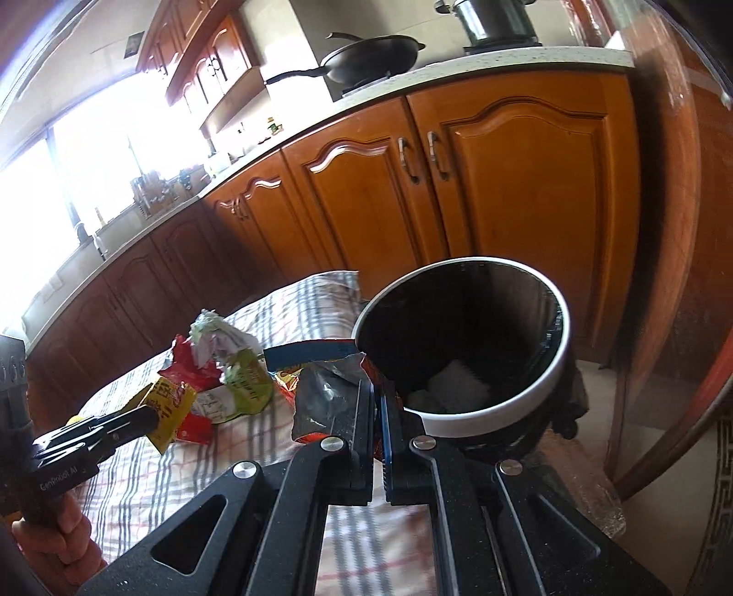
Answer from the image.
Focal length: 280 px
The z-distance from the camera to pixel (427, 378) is 352 mm.
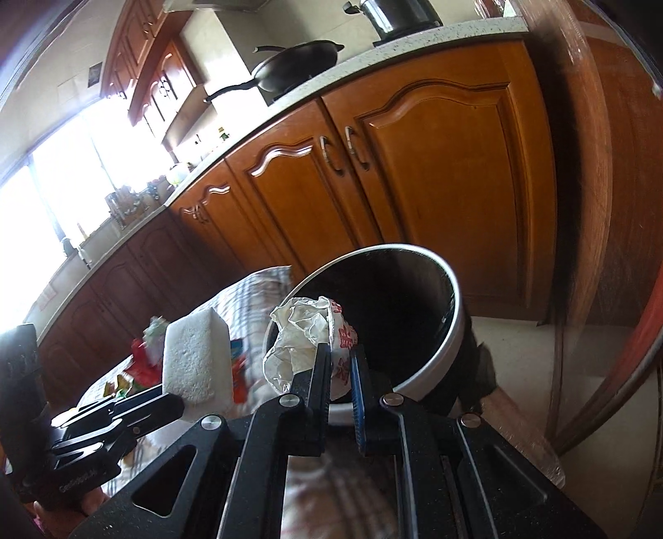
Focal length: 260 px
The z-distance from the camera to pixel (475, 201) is 452 mm.
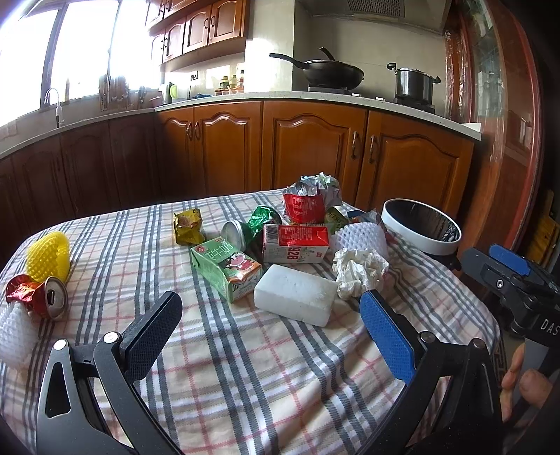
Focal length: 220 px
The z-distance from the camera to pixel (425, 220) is 450 mm.
